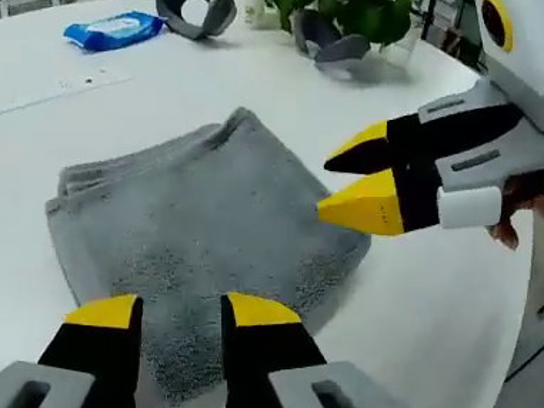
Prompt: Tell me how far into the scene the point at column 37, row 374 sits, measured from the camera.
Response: 1.8 inches

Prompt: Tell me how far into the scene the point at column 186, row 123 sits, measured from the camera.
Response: 12.0 inches

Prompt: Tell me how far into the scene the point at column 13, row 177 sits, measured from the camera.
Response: 7.6 inches

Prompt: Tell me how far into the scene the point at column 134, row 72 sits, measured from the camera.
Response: 14.2 inches

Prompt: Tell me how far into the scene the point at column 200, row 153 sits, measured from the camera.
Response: 8.6 inches

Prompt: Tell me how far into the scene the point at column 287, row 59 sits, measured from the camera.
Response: 20.4 inches

